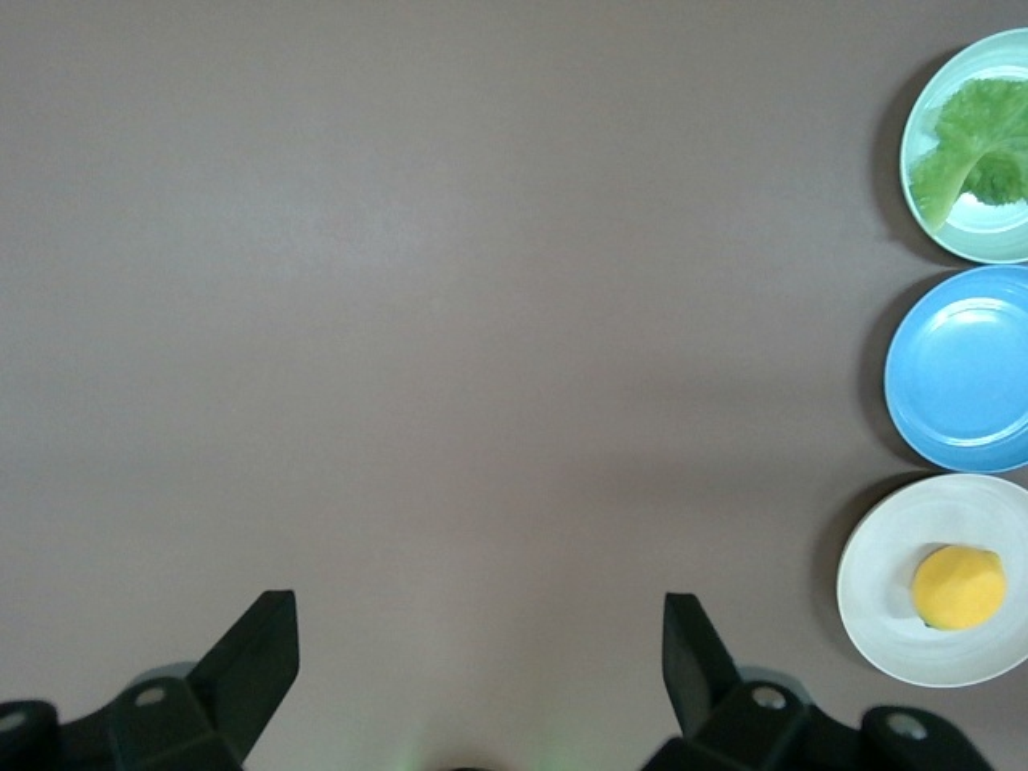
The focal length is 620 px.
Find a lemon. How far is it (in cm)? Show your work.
Pixel: (959, 587)
Edges: (958, 546), (958, 630)
Apparent size = 630 - 546 = 84 px
Actual size ~ 7.9 cm
Distance from the camera = focal length * actual size / apparent size = 620 * 7.9 / 84 = 58.3 cm
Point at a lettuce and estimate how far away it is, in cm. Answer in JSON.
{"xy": [979, 143], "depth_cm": 55.1}
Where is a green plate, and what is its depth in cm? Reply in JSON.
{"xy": [964, 244], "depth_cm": 57.1}
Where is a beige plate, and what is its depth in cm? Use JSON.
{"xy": [882, 599], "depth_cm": 63.6}
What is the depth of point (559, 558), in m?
0.645
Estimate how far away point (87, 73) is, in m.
0.579
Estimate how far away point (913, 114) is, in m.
0.547
